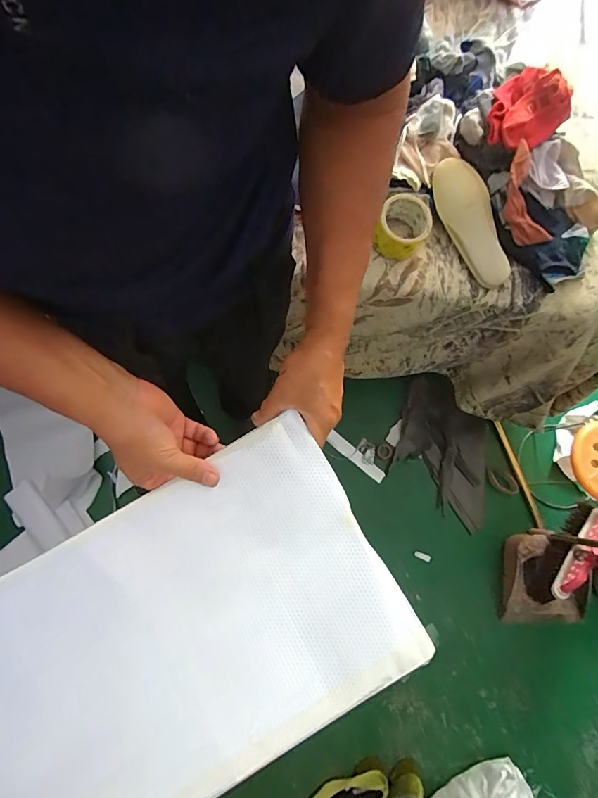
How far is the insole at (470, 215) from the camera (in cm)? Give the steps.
Endpoints: (450, 157), (489, 289)
Real size ≈ 24.6 cm
Size in pixels = sqrt((489 - 450)^2 + (289 - 157)^2) = 138 px
Focal length ≈ 400 px
Depth = focal length * real size / size in pixels = 400 * 24.6 / 138 = 71.3 cm
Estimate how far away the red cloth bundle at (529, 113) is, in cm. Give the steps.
Endpoints: (489, 110), (571, 110)
Real size ≈ 13.7 cm
Size in pixels = 571 - 489 = 82 px
Depth = focal length * real size / size in pixels = 400 * 13.7 / 82 = 66.8 cm
